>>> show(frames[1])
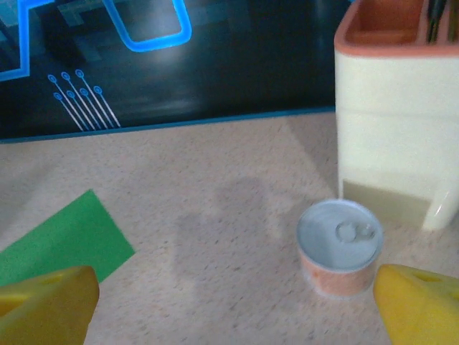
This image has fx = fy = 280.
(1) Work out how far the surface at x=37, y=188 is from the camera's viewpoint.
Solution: 54.0 centimeters.
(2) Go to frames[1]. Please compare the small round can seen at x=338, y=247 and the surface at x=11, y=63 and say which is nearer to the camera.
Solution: The small round can seen at x=338, y=247.
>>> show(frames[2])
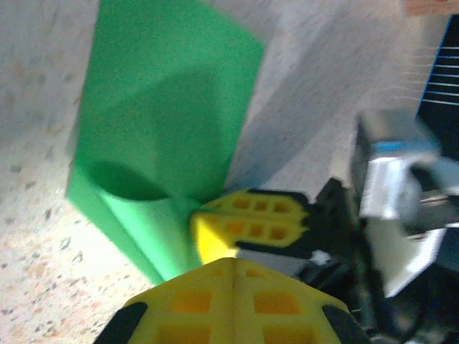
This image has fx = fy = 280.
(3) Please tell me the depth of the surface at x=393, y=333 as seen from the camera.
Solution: 12.2 centimeters.
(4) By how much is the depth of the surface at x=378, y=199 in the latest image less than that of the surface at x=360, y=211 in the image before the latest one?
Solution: 14.9 centimeters.
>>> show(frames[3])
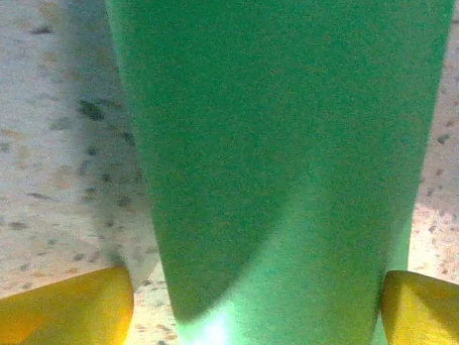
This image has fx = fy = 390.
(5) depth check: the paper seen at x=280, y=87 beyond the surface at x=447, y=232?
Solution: No.
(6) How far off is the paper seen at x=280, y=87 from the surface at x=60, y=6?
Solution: 4.0 centimeters.
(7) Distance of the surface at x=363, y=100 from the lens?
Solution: 7.5 centimeters.
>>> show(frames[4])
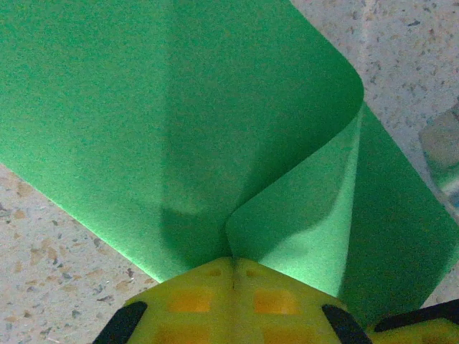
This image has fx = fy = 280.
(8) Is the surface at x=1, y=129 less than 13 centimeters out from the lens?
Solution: Yes.
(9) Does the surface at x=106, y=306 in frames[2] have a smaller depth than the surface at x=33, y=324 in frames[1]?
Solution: No.
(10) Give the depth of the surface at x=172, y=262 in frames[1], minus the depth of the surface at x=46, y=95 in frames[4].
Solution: 27.9 centimeters.
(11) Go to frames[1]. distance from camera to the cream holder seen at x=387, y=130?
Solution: 22.1 centimeters.
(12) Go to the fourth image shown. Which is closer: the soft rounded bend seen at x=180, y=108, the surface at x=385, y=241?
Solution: The soft rounded bend seen at x=180, y=108.
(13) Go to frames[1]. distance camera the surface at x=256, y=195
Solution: 39.0 centimeters.
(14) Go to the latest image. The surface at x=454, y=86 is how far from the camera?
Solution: 11.4 centimeters.
